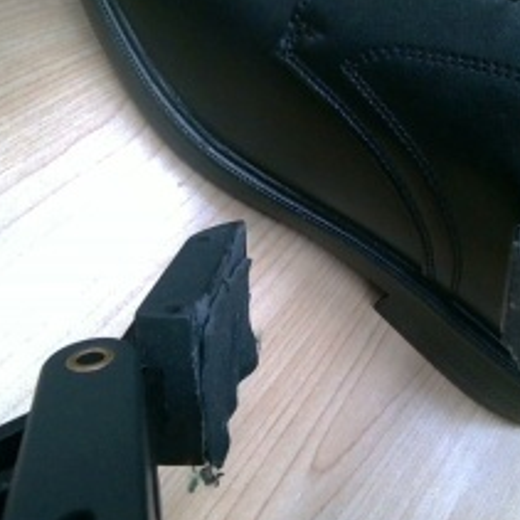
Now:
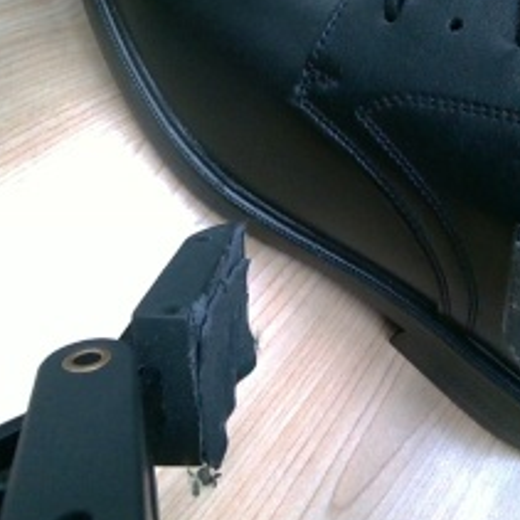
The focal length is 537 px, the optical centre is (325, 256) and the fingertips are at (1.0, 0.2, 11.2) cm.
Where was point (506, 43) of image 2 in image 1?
out of view
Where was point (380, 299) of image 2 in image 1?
[365, 262]
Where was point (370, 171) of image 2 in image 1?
[356, 127]
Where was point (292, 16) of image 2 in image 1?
out of view
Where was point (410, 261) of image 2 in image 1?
[395, 222]
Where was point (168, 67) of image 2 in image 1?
[151, 22]
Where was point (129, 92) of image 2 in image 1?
[111, 48]
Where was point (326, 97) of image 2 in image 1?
[312, 50]
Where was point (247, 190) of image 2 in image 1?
[231, 150]
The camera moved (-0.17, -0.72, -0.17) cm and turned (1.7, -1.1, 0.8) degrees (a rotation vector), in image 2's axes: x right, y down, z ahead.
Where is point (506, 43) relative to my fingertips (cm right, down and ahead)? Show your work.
Match in image 1: out of view, so can't triangulate
Depth by eye ≈ 12.5 cm
Right of the camera = (x - centre x) · depth / focal length = (506 - 325) · 12.5 / 537 = 4.2 cm
Down from the camera = (y - centre y) · depth / focal length = (43 - 256) · 12.5 / 537 = -5.0 cm
From the fingertips = (right, down, depth) - fingertips = (4.2, -5.0, 12.5) - (1.0, 0.2, 11.2) = (3.2, -5.2, 1.3) cm
Between the fingers? no
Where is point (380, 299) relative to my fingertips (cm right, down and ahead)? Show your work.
Match in image 1: (365, 262)
Lens distortion: small
With the camera's turn undone = (365, 262) rotated by (-1.7, 1.1, -0.8) degrees = (376, 277)
Parallax in y = 277 - 299 = -22 px
Pixels from centre = 277 - 256 = 21 px
Depth = (focal length · move down - pixels from centre · move ahead) / parallax = (537 · (-0.72) - 21 · (-0.17)) / (-22) = (-386.64 - (-3.57)) / (-22) = -383.07 / (-22) = 17.4 cm
Right of the camera = (x - centre x) · depth / focal length = (380 - 325) · 17.4 / 537 = 1.8 cm
Down from the camera = (y - centre y) · depth / focal length = (299 - 256) · 17.4 / 537 = 1.4 cm
From the fingertips = (right, down, depth) - fingertips = (1.8, 1.4, 17.4) - (1.0, 0.2, 11.2) = (0.8, 1.2, 6.2) cm
Between the fingers? no
